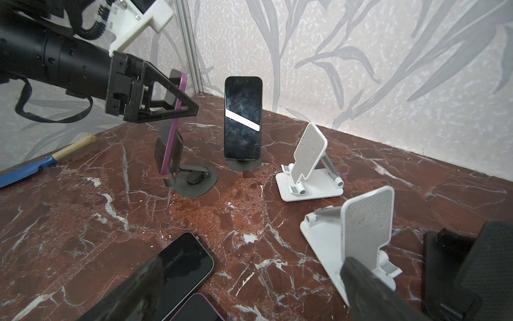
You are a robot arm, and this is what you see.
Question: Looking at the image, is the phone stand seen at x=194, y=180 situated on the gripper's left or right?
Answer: Left

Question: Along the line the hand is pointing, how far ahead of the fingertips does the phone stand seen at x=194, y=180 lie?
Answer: 0.24 meters

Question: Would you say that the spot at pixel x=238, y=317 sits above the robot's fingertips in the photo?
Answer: No

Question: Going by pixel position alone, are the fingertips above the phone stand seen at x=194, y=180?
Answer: No

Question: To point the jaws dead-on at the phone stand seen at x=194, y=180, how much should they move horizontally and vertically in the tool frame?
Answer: 0.11 meters left / 0.10 meters down

